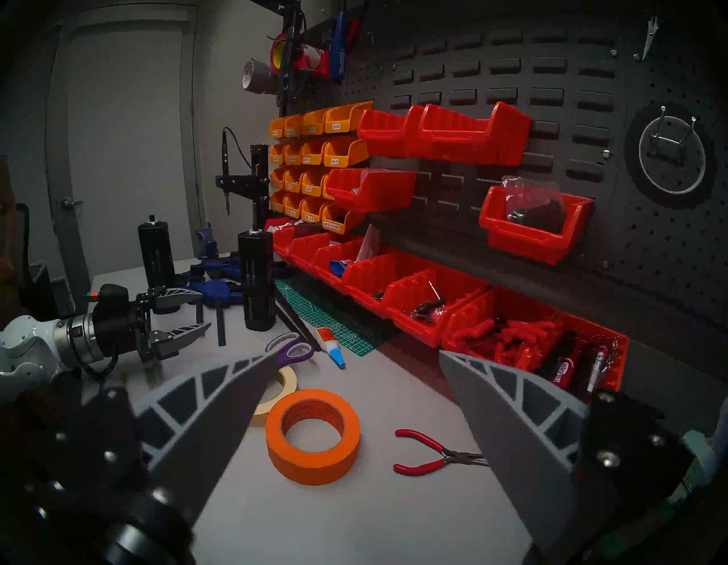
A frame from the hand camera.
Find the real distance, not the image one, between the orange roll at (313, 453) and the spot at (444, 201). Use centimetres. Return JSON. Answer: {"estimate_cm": 47.0}
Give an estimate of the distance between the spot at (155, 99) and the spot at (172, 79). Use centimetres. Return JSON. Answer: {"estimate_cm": 19.5}
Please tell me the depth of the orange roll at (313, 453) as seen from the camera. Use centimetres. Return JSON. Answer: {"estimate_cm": 28.8}
